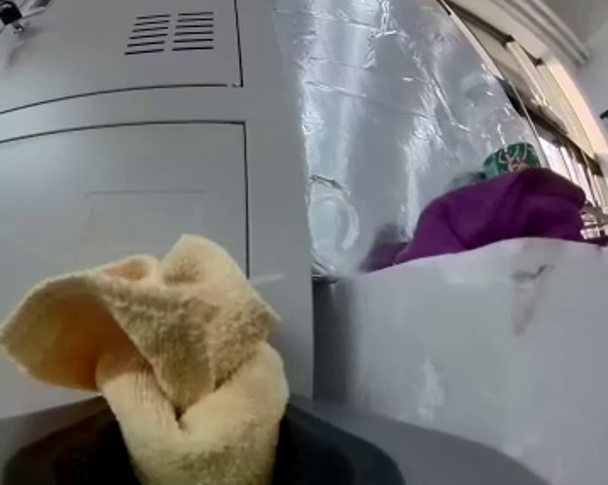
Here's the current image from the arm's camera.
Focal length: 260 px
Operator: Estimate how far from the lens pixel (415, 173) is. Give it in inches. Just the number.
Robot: 9.9
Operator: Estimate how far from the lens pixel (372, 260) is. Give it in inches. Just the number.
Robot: 8.2
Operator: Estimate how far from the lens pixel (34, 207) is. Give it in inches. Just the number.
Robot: 3.4
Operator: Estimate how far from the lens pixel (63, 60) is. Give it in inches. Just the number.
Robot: 4.5
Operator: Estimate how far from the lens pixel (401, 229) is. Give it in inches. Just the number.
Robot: 8.9
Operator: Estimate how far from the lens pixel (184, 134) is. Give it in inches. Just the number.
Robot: 5.0
